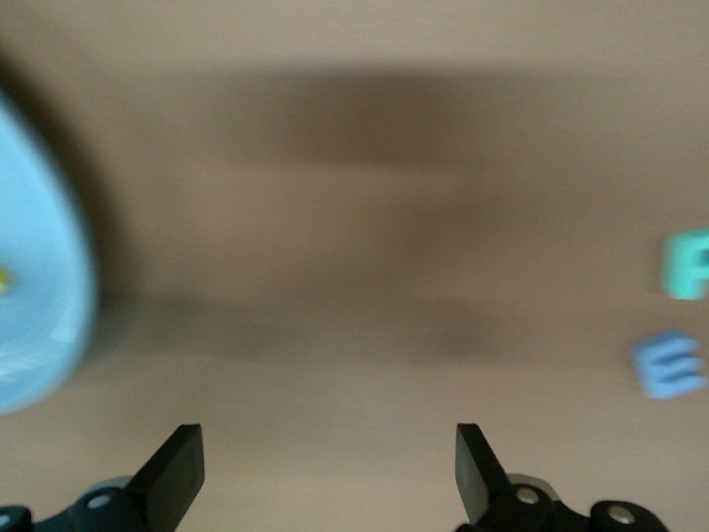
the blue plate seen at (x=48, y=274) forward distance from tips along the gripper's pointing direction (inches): 1
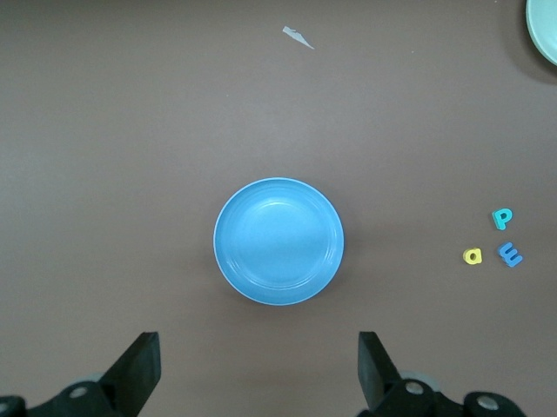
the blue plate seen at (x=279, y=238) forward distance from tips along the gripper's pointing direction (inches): 14
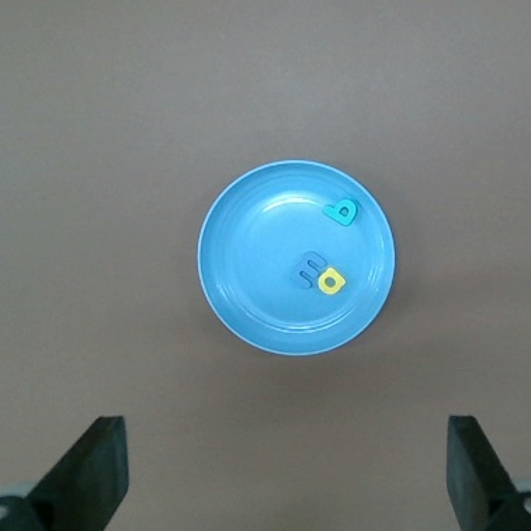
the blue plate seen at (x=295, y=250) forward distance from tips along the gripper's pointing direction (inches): 16
